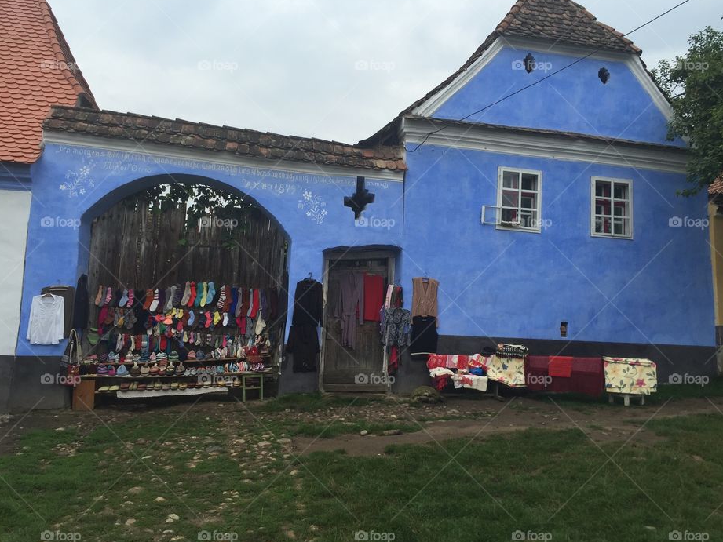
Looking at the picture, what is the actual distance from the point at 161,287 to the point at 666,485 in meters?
8.70

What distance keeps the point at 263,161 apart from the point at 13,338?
16.5 ft

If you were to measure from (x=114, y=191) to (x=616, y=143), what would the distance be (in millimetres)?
9764

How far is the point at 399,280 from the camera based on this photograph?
11.5 m

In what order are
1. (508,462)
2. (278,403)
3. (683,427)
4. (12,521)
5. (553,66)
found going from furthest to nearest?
(553,66) > (278,403) > (683,427) > (508,462) > (12,521)

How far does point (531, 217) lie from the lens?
12276mm

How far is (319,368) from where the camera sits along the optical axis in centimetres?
1126

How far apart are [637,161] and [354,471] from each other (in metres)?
9.50

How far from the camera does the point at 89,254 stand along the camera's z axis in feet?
35.1

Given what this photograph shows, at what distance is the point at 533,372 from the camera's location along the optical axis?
10902mm

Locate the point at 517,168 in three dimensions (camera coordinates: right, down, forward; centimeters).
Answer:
(311, -205, 1221)

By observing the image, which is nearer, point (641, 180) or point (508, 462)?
point (508, 462)

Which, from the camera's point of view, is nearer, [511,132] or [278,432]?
[278,432]

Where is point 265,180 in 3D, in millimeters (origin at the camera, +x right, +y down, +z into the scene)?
(-1736, -1650, 11079)

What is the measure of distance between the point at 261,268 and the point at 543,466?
267 inches

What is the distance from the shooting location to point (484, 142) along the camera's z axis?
12061 millimetres

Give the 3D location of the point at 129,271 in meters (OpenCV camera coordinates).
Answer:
(-4.25, 0.00, 11.18)

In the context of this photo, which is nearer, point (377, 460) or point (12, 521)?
point (12, 521)

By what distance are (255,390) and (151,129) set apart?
4.99 m

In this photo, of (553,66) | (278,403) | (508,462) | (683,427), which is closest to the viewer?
(508,462)

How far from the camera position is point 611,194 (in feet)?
41.3

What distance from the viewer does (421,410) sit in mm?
10122

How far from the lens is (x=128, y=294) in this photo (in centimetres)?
1087
